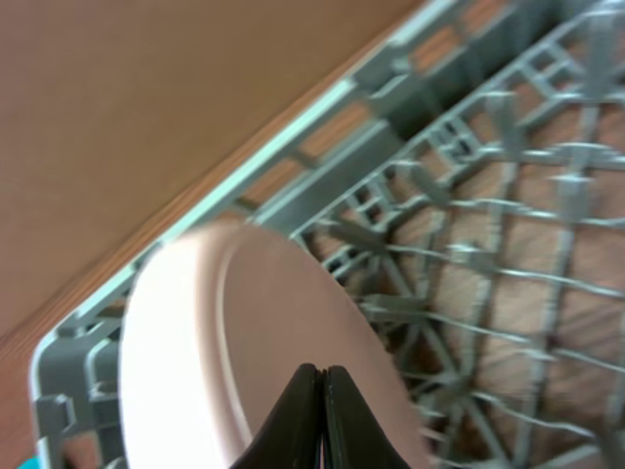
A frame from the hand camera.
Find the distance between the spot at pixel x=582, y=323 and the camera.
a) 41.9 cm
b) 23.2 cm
b

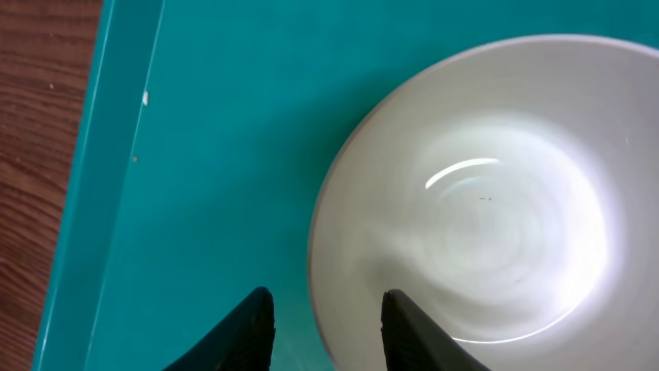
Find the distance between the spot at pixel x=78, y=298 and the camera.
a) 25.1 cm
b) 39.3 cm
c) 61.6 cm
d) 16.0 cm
d

